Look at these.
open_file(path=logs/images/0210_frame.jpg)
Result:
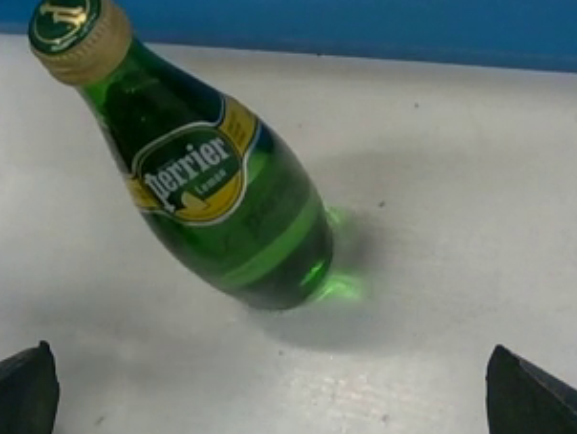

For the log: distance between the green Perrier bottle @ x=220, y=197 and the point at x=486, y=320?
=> 5.4 in.
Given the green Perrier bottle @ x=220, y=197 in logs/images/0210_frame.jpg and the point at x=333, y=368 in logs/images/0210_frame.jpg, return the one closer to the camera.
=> The green Perrier bottle @ x=220, y=197 in logs/images/0210_frame.jpg.
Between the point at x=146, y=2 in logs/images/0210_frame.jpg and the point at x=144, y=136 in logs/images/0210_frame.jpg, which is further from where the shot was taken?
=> The point at x=146, y=2 in logs/images/0210_frame.jpg.
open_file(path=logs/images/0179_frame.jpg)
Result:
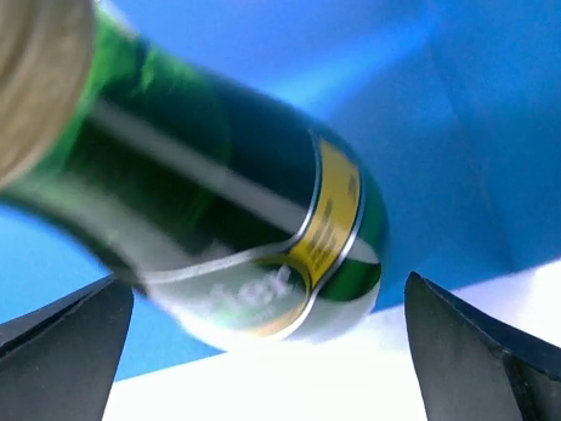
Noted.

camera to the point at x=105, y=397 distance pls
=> 5.0 in.
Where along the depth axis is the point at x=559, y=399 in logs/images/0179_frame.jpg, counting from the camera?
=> 2.5 in.
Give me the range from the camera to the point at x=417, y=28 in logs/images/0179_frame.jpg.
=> 8.5 in.
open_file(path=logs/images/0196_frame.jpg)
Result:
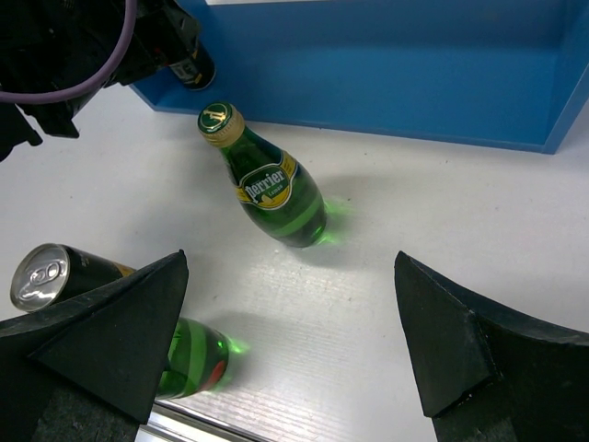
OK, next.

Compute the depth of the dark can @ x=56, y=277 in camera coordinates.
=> 10.7 in.
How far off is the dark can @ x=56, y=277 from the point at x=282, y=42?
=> 15.6 in.
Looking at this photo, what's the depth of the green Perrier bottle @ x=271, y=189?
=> 11.0 in.
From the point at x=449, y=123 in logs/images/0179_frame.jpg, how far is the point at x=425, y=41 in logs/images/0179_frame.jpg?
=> 1.6 in.
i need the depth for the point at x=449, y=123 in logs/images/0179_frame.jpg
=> 8.0 in.
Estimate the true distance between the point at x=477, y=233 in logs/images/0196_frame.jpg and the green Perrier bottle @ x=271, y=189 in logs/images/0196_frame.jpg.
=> 7.8 in.
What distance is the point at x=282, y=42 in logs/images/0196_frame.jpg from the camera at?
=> 19.5 in.
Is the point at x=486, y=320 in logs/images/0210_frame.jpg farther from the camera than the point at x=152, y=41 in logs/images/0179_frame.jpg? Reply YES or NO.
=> YES.
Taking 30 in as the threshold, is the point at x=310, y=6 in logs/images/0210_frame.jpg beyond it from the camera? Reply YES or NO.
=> NO.
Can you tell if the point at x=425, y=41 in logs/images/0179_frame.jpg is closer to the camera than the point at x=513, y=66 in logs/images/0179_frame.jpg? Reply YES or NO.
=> NO.
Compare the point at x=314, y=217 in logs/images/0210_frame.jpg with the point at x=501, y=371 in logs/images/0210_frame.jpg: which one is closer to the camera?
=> The point at x=501, y=371 in logs/images/0210_frame.jpg.
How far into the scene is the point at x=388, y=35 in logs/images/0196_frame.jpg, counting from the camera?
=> 17.5 in.
